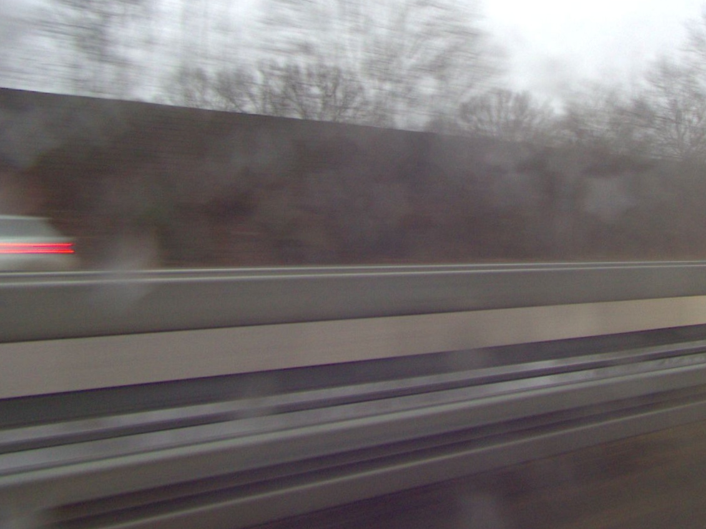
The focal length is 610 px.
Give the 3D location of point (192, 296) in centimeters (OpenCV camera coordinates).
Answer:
(-57, 11, 231)

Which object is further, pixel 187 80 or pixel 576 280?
pixel 187 80

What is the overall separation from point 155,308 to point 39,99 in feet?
72.5

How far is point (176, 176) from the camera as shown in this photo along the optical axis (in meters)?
22.2

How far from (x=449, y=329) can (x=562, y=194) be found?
2223 centimetres

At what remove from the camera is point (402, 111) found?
25047mm

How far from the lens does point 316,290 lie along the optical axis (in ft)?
8.04

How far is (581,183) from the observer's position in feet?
87.1

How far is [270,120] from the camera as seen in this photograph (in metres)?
24.5

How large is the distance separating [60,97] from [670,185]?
2798 centimetres

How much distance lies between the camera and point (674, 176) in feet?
101

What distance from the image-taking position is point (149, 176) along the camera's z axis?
1927 cm

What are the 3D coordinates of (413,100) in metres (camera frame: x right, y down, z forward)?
(2.29, -5.99, 22.87)

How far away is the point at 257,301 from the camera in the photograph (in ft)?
7.76

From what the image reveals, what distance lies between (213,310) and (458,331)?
128 cm

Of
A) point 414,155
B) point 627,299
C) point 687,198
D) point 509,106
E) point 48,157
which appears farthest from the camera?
point 687,198

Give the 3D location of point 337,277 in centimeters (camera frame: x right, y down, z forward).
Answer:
(-6, 5, 250)

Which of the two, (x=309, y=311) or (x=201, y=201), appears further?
(x=201, y=201)

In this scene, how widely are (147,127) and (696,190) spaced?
28.1 m

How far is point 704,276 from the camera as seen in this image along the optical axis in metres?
3.61

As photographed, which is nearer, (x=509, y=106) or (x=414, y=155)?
(x=509, y=106)

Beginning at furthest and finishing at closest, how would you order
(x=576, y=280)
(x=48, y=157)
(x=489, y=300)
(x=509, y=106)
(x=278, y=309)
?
(x=509, y=106)
(x=48, y=157)
(x=576, y=280)
(x=489, y=300)
(x=278, y=309)

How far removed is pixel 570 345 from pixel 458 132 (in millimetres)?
25236
